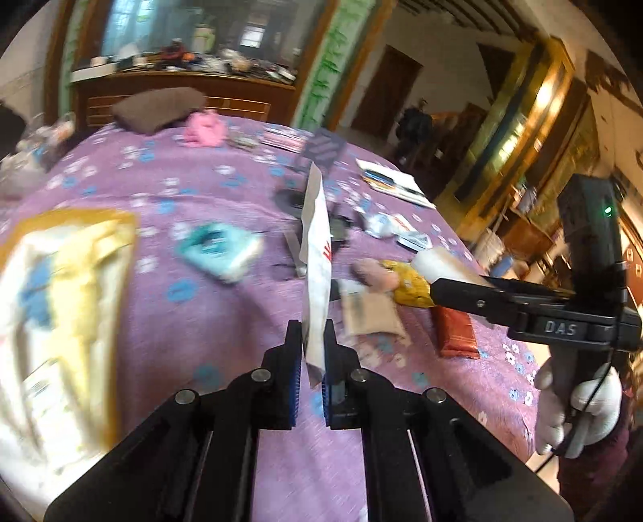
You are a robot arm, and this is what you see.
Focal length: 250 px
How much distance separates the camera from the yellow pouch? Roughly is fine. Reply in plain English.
That's 29cm.
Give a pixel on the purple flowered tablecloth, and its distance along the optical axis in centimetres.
<209, 313>, 21cm
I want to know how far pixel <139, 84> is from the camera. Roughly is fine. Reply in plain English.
Somewhere near 69cm.
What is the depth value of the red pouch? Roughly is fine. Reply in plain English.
Approximately 27cm.
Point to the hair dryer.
I can't find the hair dryer in this picture.
